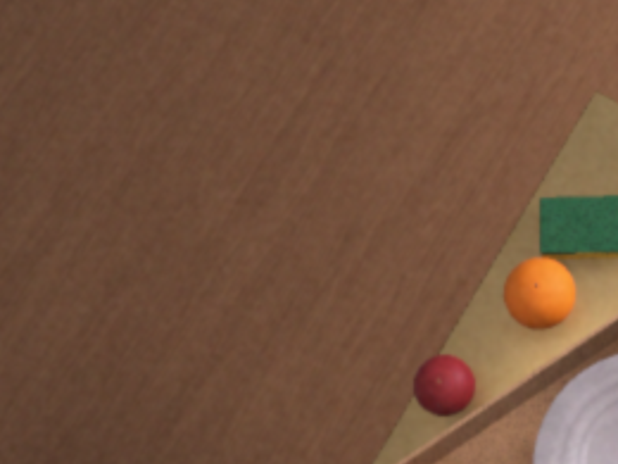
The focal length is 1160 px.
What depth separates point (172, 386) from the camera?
7.045 ft

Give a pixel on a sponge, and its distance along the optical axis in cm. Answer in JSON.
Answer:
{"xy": [585, 227], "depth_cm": 126.0}

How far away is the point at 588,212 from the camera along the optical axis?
126.4cm

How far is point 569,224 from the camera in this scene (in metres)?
1.266

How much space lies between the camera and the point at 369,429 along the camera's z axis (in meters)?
2.031

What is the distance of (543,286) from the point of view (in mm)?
1213
